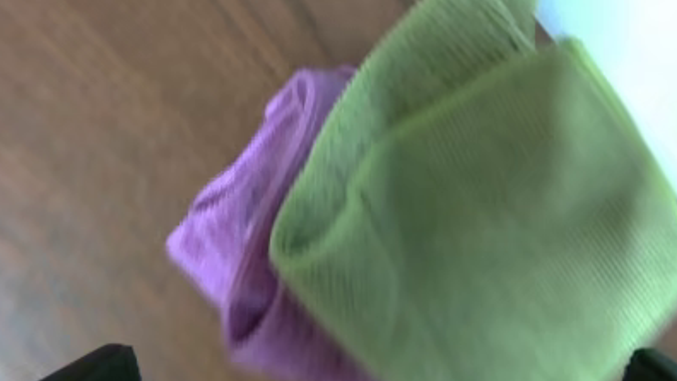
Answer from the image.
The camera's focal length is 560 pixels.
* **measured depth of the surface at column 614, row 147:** 19.7 centimetres
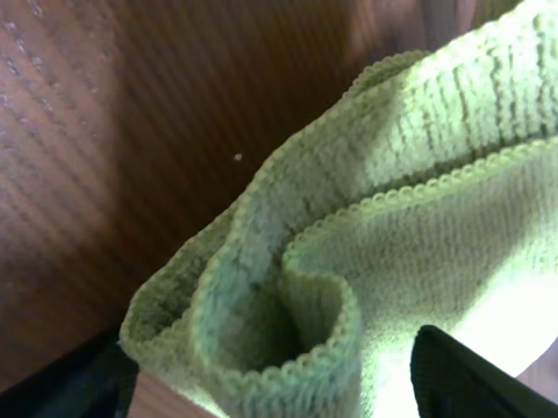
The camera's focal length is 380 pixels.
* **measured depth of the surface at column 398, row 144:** 7.6 centimetres
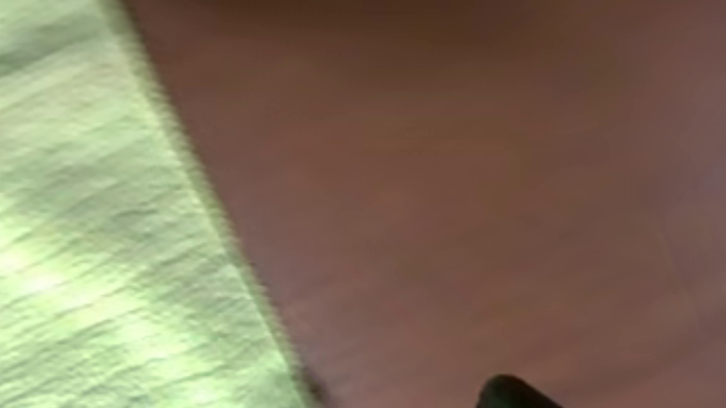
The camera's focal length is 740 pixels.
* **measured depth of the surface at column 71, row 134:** 17.4 centimetres
